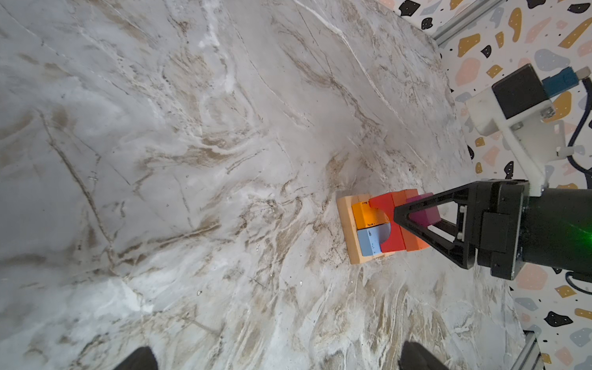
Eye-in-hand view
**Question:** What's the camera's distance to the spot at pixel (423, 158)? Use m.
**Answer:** 0.515 metres

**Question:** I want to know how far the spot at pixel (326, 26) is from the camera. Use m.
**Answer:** 0.427 metres

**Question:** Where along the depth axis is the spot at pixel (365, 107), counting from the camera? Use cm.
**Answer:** 43.4 centimetres

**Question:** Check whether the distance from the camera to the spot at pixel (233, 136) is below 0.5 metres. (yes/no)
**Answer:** yes

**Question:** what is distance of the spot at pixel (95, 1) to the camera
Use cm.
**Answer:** 21.7 centimetres

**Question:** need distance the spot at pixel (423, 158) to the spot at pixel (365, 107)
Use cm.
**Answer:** 16.5 centimetres

